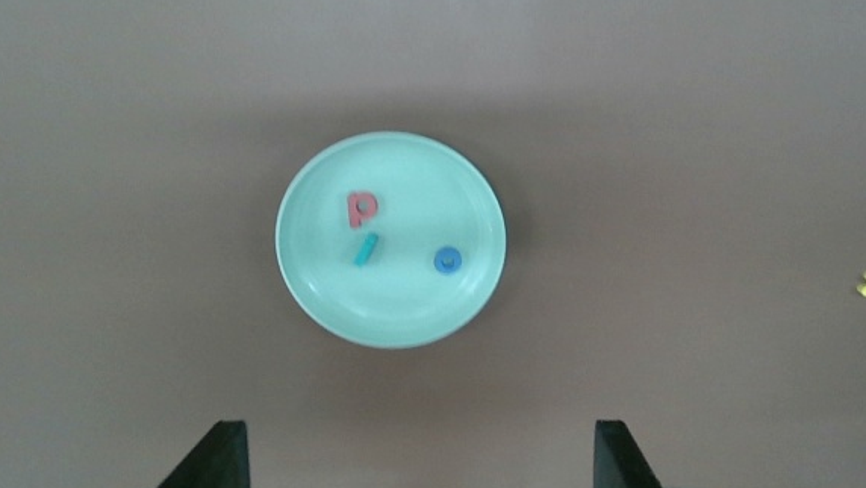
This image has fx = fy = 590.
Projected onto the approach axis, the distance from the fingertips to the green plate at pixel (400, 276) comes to 0.374 meters.
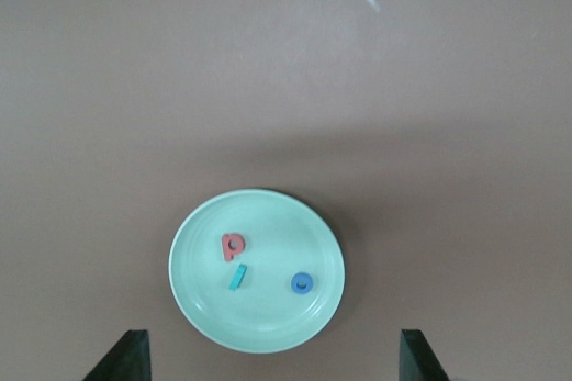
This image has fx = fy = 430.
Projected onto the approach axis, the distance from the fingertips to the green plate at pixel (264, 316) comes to 0.334 meters.
